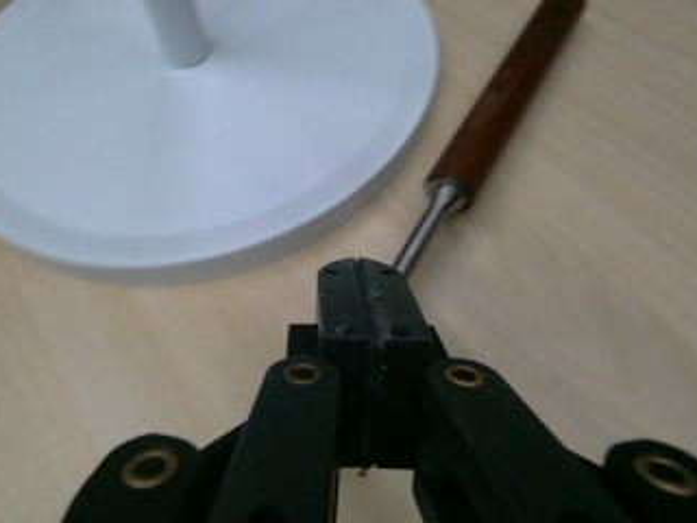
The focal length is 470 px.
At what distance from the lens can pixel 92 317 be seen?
0.491ft

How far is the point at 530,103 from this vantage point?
181mm

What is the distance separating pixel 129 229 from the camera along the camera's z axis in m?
0.153

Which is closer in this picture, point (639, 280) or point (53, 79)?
point (639, 280)

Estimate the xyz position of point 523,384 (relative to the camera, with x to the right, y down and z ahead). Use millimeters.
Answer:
(50, 35, 139)

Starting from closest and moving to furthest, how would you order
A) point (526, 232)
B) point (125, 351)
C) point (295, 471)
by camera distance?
1. point (295, 471)
2. point (125, 351)
3. point (526, 232)

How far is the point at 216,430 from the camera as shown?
0.435 feet

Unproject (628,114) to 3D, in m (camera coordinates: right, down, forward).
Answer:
(0.106, -0.056, 0.189)

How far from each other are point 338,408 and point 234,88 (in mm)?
158

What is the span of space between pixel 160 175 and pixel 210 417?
0.285 feet

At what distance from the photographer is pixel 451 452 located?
0.205 ft

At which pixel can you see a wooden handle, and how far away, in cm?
(504,99), 17.3 cm

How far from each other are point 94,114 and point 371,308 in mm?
157

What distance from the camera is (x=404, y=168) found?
0.178m

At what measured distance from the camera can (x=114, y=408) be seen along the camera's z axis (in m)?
0.135

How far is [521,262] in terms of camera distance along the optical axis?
0.159 meters

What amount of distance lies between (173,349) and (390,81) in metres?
0.128

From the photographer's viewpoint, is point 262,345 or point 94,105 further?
point 94,105
